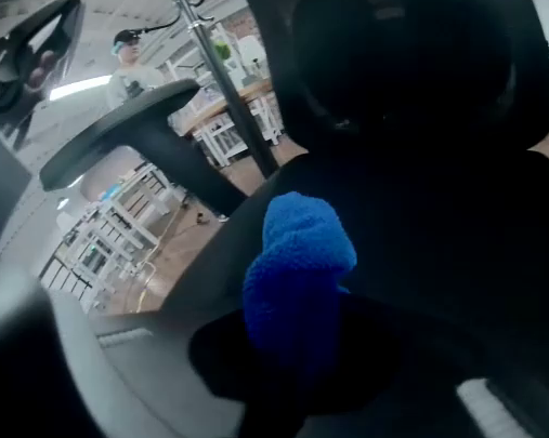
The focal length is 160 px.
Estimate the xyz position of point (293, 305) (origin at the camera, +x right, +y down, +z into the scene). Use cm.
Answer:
(0.7, 3.7, 6.5)

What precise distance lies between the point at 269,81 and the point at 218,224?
3.835ft

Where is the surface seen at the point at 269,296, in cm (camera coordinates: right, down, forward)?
(-0.3, 3.3, 6.7)

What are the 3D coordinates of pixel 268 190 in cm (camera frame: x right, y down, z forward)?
(-1.1, -4.6, 26.7)

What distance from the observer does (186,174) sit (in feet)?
0.749

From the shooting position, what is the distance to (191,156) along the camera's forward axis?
8.90 inches

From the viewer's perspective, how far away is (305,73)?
198mm

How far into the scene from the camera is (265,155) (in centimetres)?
54.5

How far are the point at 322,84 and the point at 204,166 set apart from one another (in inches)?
9.02

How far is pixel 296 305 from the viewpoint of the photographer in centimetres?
6.5

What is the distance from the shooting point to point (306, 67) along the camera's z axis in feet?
0.622

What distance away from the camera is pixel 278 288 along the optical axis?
2.61 inches

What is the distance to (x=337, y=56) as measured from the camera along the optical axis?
0.156 metres

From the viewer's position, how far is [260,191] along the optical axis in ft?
0.897
